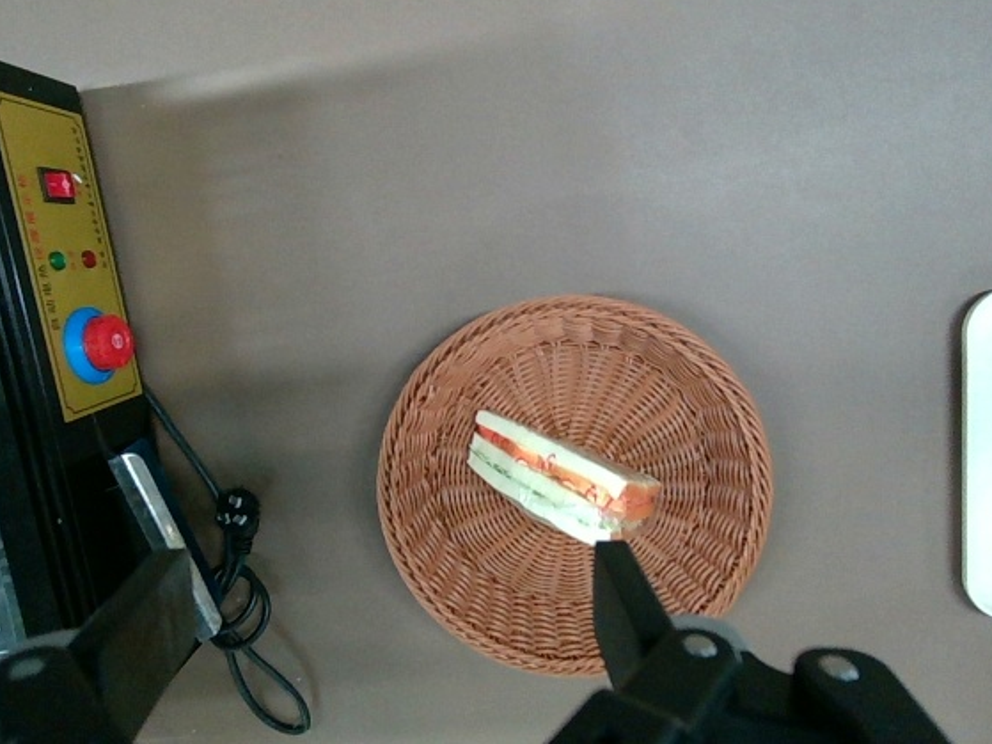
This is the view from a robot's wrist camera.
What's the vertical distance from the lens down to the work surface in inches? 21.6 in
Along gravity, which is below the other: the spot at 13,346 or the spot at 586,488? The spot at 586,488
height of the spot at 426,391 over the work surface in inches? 2.0 in
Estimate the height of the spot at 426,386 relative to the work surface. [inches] 2.1 in
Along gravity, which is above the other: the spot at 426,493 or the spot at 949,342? The spot at 426,493
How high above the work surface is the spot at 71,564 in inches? 4.9 in
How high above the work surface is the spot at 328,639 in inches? 0.0 in
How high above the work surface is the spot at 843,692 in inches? 18.0 in
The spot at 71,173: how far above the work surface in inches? 1.7 in
